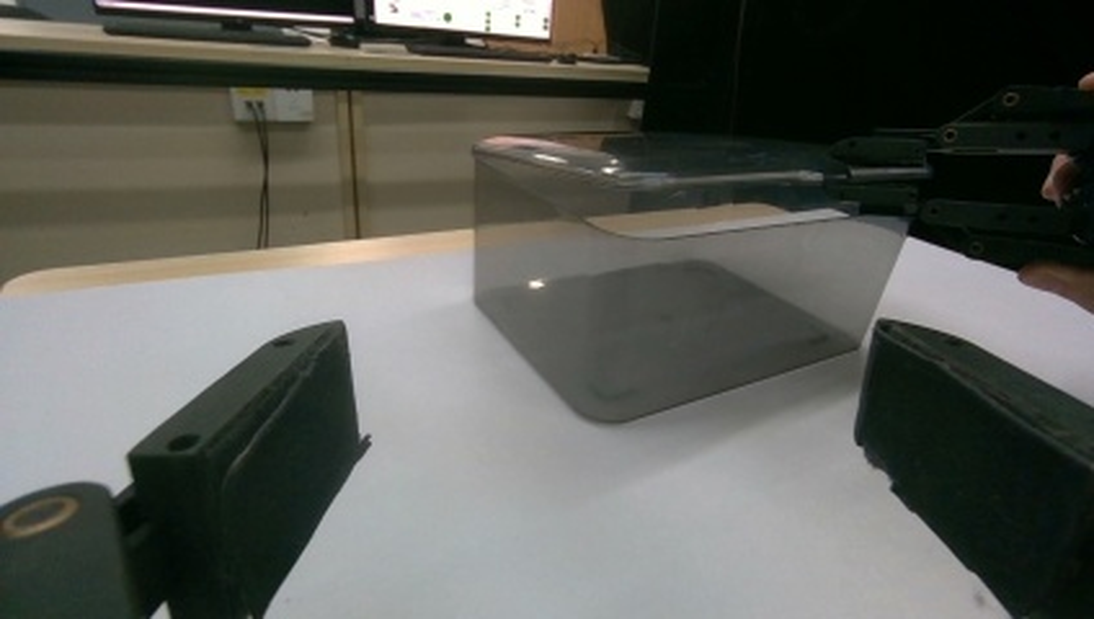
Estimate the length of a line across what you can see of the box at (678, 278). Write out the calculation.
True size: about 25.2 cm
Edge pixels: (476, 278), (886, 278)
Size in pixels = 886 - 476 = 410 px
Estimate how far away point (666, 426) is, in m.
0.281
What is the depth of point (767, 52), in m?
1.419
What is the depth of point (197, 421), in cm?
6.3
